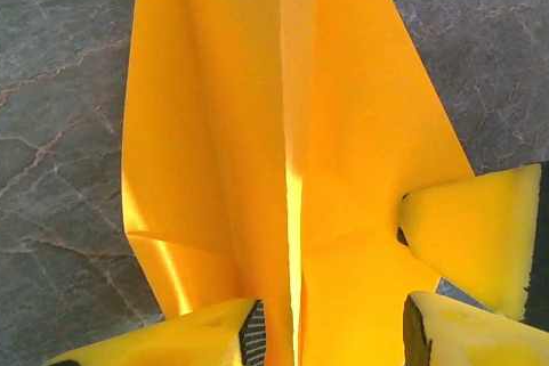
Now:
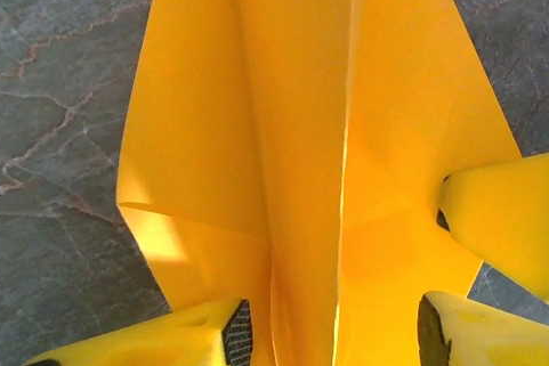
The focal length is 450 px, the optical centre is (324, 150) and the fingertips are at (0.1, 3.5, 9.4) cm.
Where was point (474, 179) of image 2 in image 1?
[428, 198]
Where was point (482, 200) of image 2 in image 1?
[436, 217]
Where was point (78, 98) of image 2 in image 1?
[47, 138]
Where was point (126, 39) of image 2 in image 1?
[92, 80]
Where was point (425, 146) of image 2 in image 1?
[384, 167]
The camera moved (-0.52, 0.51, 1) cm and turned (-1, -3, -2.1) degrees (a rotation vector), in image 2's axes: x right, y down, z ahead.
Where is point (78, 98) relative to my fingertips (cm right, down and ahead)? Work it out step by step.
Same point in image 1: (47, 138)
Lens distortion: small
With the camera's turn undone = (47, 138) rotated by (1, 3, 2.1) degrees = (79, 121)
Disparity in y = 121 − 98 = 23 px
Pixels from centre = 121 − 150 = -29 px
Depth = (focal length × move down − pixels from centre × move ahead) / disparity = (450 × 0.51 − (-29) × 1) / 23 = (229.5 − (-29)) / 23 = 258.5 / 23 = 11.2 cm
Right of the camera = (x − centre x) × depth / focal length = (78 − 324) × 11.2 / 450 = -6.1 cm
Down from the camera = (y − centre y) × depth / focal length = (98 − 150) × 11.2 / 450 = -1.3 cm
Offset = (right, down, depth) − fingertips = (-6.1, -1.3, 11.2) − (0.1, 3.5, 9.4) = (-6.2, -4.8, 1.8) cm
Between the fingers? no
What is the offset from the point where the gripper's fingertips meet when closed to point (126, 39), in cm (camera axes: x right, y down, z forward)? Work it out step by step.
Same point in image 1: (92, 80)
Lens distortion: small
With the camera's turn undone = (92, 80) rotated by (1, 3, 2.1) degrees = (123, 66)
Disparity in y = 66 − 39 = 27 px
Pixels from centre = 66 − 150 = -84 px
Depth = (focal length × move down − pixels from centre × move ahead) / disparity = (450 × 0.51 − (-84) × 1) / 27 = (229.5 − (-84)) / 27 = 313.5 / 27 = 11.6 cm
Right of the camera = (x − centre x) × depth / focal length = (126 − 324) × 11.6 / 450 = -5.1 cm
Down from the camera = (y − centre y) × depth / focal length = (39 − 150) × 11.6 / 450 = -2.9 cm
Offset = (right, down, depth) − fingertips = (-5.1, -2.9, 11.6) − (0.1, 3.5, 9.4) = (-5.2, -6.4, 2.2) cm
Between the fingers? no
